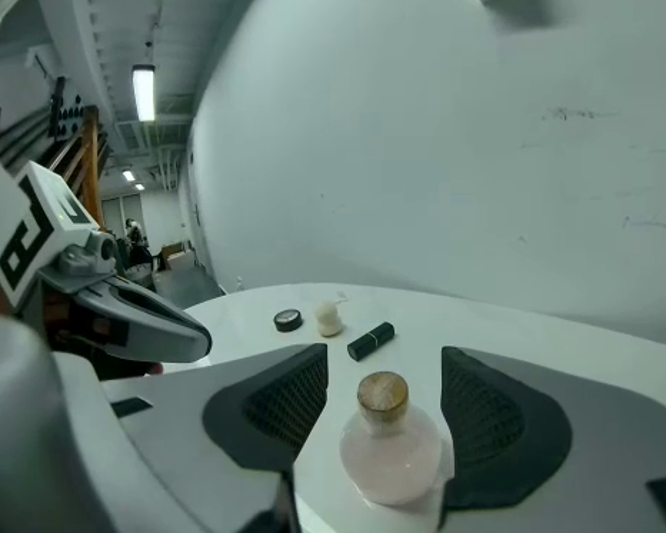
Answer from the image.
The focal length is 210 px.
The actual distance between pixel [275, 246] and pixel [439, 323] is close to 80.9cm.
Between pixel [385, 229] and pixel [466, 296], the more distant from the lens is pixel [385, 229].
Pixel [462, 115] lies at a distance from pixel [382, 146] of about 17.8cm.
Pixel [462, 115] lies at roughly 26.1cm from the camera.
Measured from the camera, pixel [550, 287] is 23.1cm away.
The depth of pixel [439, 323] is 31.6cm.
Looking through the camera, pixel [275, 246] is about 97.8cm away.
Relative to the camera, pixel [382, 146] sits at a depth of 40.3cm.
